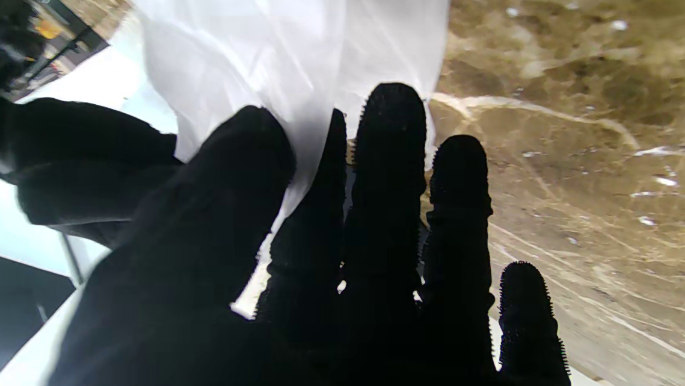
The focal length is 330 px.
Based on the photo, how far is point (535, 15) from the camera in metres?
0.088

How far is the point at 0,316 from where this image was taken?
8.715 ft

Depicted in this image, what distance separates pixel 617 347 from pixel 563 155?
245 millimetres

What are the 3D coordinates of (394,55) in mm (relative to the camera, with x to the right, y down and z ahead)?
(22, -56, 135)

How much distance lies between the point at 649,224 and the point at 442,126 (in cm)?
9.2

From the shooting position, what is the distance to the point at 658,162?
0.324 feet

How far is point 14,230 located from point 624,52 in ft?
10.594

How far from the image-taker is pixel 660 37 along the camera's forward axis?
0.073 metres

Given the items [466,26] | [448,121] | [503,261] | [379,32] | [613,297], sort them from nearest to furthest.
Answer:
[466,26] < [379,32] < [448,121] < [613,297] < [503,261]

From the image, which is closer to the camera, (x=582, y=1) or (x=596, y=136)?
(x=582, y=1)

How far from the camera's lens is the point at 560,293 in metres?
0.245

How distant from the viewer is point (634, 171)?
10.8 cm

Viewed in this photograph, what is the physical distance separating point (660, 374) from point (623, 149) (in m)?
0.271

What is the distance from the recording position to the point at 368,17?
0.401 ft

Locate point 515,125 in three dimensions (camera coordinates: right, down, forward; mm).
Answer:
(68, -26, 127)

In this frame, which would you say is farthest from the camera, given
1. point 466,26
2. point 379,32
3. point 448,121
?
point 448,121

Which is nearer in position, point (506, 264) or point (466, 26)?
point (466, 26)

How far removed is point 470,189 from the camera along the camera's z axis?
11.3cm

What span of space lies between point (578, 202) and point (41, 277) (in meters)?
4.075

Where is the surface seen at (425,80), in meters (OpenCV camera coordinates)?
(0.035, -0.047, 0.139)

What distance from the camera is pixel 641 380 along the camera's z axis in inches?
11.45

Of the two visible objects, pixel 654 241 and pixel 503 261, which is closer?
pixel 654 241

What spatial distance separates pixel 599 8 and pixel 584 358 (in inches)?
16.59
